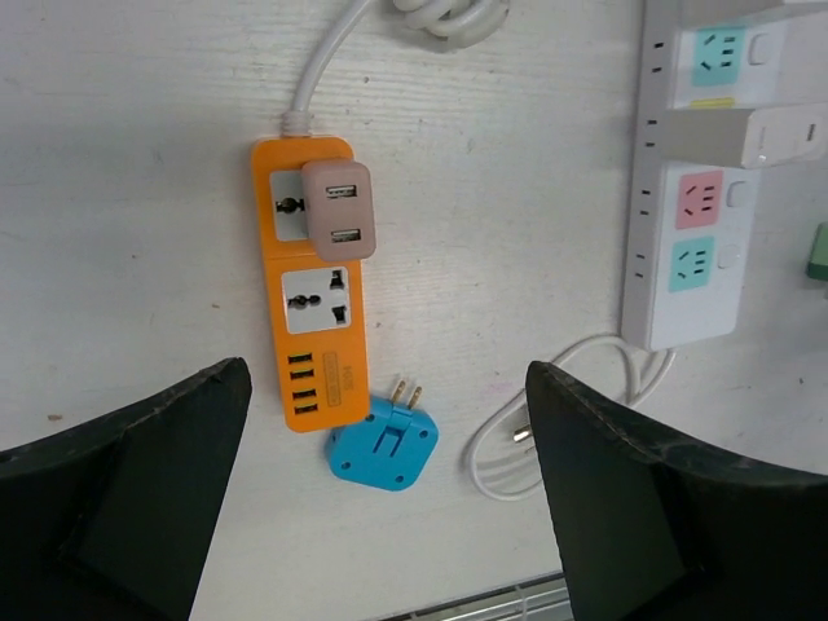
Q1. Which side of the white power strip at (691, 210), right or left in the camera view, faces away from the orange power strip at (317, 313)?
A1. Right.

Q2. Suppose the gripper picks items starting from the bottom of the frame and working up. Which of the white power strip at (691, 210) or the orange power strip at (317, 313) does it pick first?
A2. The orange power strip.

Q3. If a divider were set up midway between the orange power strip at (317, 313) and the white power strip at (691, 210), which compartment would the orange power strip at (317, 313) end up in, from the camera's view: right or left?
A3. Left.

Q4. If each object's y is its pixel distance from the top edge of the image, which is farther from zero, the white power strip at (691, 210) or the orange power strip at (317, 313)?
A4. The orange power strip.

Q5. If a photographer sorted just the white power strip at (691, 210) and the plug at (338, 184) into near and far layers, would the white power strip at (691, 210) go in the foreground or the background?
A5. The background.

